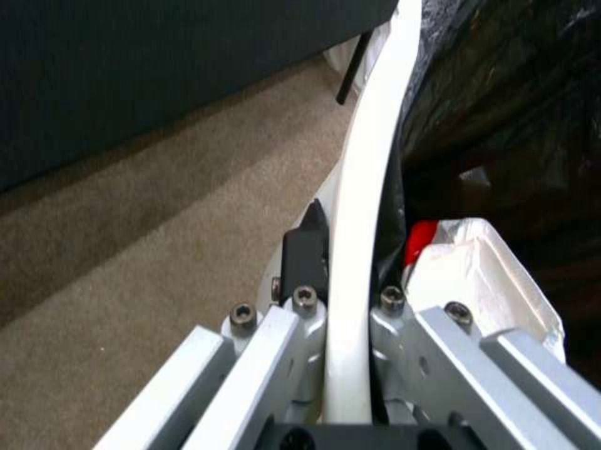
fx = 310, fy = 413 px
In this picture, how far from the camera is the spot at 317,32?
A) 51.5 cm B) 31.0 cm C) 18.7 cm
A
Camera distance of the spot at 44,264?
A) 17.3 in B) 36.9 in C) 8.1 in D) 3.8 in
A
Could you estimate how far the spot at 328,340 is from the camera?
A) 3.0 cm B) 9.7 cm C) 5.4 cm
B
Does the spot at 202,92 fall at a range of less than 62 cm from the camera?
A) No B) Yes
B
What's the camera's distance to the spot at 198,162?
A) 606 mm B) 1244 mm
A
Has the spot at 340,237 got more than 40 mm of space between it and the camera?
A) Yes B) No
A
